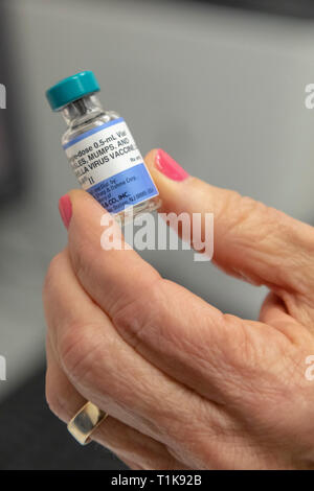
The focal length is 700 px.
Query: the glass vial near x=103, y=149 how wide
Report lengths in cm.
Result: around 1.7 centimeters
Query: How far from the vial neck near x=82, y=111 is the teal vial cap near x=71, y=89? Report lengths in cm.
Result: around 0.9 centimeters
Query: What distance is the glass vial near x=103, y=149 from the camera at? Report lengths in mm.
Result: around 173 millimeters
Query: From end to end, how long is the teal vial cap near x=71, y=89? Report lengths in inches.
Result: around 0.5 inches
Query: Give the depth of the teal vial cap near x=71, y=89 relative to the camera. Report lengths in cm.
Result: around 17.6 centimeters
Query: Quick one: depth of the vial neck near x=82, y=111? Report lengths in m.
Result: around 0.183 meters
